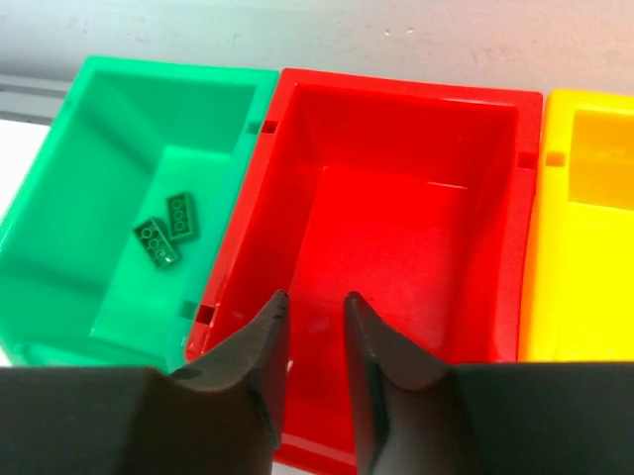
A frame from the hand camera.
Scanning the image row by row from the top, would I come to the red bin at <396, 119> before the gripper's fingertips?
Yes.
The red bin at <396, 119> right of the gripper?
Yes.
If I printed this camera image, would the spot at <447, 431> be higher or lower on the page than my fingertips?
Lower.
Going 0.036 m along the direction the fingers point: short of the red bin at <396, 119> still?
Yes.
